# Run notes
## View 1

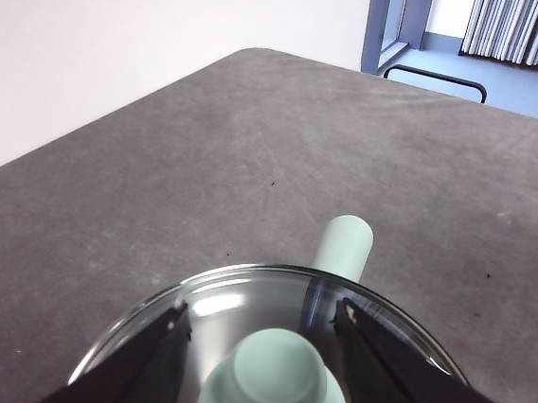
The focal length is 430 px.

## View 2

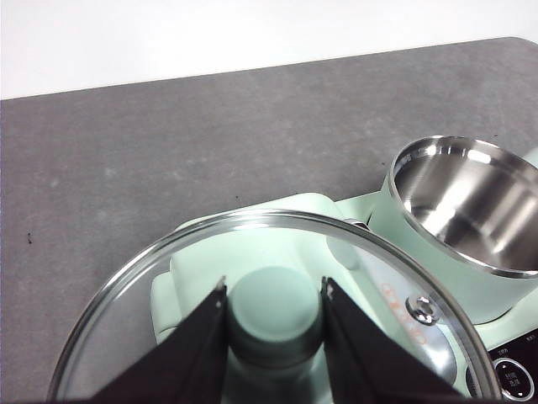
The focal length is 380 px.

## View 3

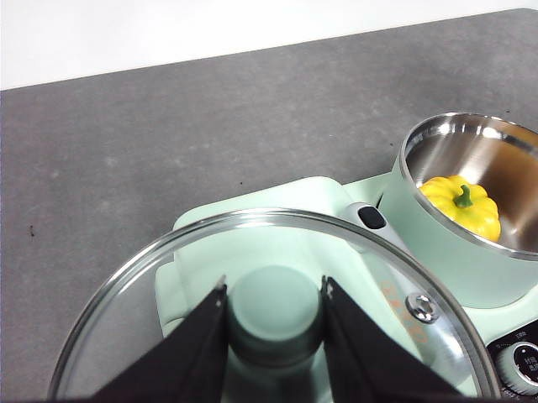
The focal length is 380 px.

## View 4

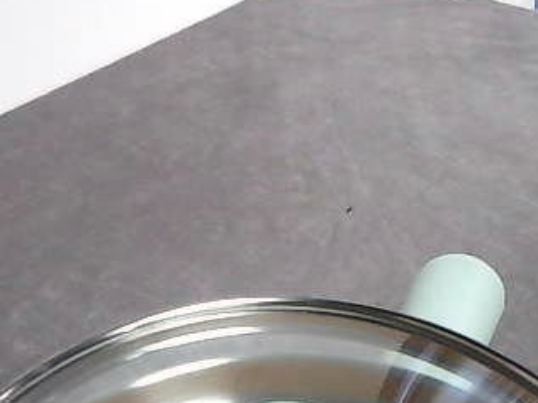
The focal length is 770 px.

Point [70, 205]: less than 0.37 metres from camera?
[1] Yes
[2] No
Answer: [2] No
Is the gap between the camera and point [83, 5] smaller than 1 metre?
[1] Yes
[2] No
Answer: [1] Yes
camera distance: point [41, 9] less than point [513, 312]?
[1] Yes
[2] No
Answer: [2] No
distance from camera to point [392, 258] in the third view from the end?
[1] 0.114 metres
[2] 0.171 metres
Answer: [2] 0.171 metres
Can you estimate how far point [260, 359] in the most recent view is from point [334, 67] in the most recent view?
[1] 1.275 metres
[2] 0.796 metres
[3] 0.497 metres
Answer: [3] 0.497 metres
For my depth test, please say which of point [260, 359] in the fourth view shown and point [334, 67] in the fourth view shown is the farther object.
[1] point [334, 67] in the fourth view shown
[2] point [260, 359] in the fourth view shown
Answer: [1] point [334, 67] in the fourth view shown
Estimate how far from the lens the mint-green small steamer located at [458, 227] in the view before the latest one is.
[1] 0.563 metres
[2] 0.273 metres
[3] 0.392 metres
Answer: [2] 0.273 metres
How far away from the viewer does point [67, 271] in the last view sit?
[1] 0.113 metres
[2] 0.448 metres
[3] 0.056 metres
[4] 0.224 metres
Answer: [2] 0.448 metres
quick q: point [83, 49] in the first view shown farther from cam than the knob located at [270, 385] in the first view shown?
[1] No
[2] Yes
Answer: [2] Yes
